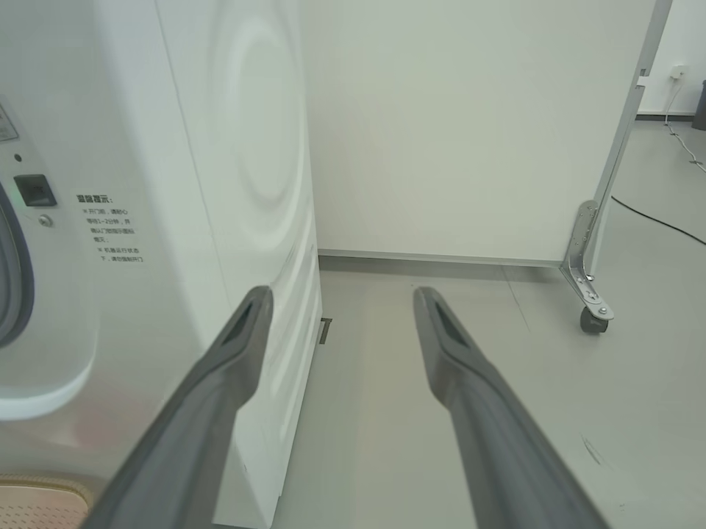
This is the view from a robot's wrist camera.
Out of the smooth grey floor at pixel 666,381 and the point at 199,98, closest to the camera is the point at 199,98.
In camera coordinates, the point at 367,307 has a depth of 87.7 centimeters.
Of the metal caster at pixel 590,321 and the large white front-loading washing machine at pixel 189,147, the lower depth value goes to the large white front-loading washing machine.
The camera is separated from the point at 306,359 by 64.4 centimeters.
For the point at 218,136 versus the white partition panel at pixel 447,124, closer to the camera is the point at 218,136.
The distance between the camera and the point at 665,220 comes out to 133.2 centimeters.
